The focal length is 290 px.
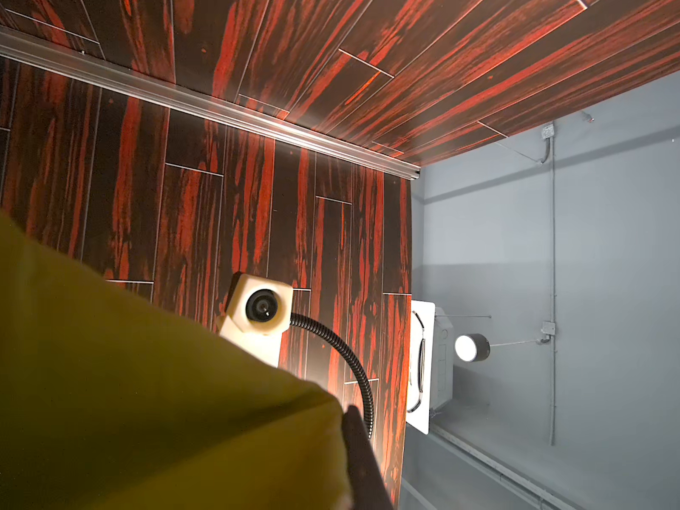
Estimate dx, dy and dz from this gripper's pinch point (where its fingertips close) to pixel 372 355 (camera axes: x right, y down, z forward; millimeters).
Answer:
(95, 210, 705)

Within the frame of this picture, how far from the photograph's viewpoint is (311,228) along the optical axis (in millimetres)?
733

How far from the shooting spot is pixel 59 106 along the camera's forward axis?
1.664ft

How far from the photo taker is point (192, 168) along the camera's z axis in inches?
23.90

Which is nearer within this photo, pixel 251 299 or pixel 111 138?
pixel 251 299

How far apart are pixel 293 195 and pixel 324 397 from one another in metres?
0.651

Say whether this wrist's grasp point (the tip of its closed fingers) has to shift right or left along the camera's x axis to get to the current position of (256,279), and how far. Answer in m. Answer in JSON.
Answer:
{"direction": "left", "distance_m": 0.048}

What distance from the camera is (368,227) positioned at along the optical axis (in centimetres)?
81.6

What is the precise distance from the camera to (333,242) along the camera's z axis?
2.490 ft

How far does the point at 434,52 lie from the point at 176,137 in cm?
51.1

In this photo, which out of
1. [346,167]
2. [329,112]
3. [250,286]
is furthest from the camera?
[346,167]

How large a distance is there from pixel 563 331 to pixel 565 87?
2.266 m

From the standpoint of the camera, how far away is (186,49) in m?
0.474

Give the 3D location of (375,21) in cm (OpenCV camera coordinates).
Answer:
(4.8, -29.7, 39.7)

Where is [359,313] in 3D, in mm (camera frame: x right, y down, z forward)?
(55, 150, 785)

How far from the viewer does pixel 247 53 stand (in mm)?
472

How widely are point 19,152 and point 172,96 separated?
26.4 centimetres

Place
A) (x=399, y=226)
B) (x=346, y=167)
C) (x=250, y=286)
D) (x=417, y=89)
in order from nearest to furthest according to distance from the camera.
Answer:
(x=250, y=286)
(x=417, y=89)
(x=346, y=167)
(x=399, y=226)

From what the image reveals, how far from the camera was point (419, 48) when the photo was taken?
1.437 ft

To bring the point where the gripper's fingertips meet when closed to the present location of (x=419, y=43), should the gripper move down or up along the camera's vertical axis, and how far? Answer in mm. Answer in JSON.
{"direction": "up", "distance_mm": 342}

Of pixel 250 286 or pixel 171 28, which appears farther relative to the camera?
pixel 171 28

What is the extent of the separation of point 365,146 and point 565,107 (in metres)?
0.422

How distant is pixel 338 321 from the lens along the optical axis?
2.465 feet

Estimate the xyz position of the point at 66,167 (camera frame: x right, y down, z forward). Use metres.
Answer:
(-0.486, -0.145, 0.506)

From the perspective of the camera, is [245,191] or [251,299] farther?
[245,191]

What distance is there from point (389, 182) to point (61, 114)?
2.417ft

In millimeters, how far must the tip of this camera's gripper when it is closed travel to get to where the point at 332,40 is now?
489
